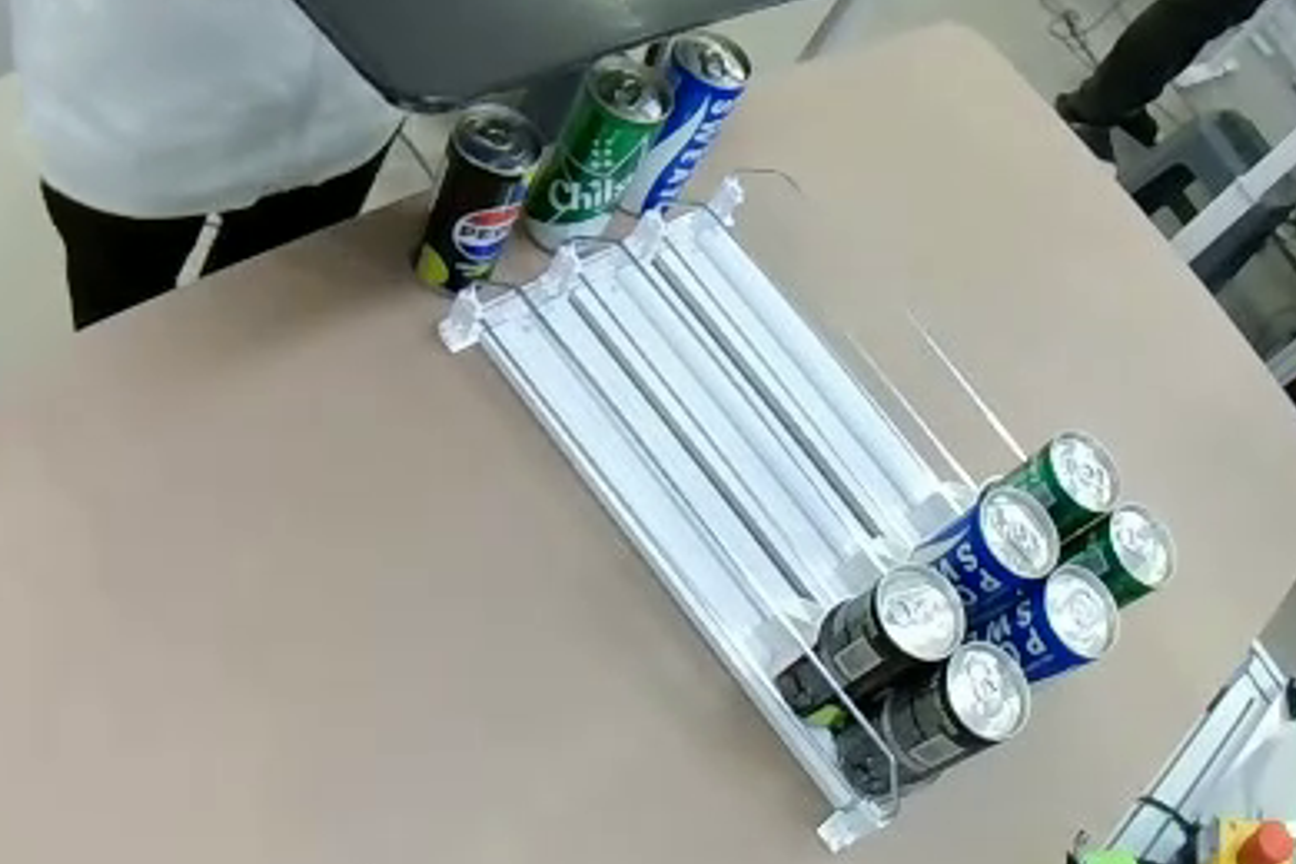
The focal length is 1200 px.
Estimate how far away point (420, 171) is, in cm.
186.9
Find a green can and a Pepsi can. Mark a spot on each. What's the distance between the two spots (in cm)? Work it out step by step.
Green can: at (623, 104), depth: about 65.2 cm
Pepsi can: at (1058, 626), depth: about 59.5 cm
Gap in the image plane: about 36.9 cm
Depth gap = 65.2 - 59.5 = 5.7 cm
Total distance = sqrt(gap in the image plane^2 + depth gap^2) = sqrt(36.9^2 + 5.7^2) = 37.3 cm
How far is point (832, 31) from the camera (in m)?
1.438
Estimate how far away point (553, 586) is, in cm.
65.6
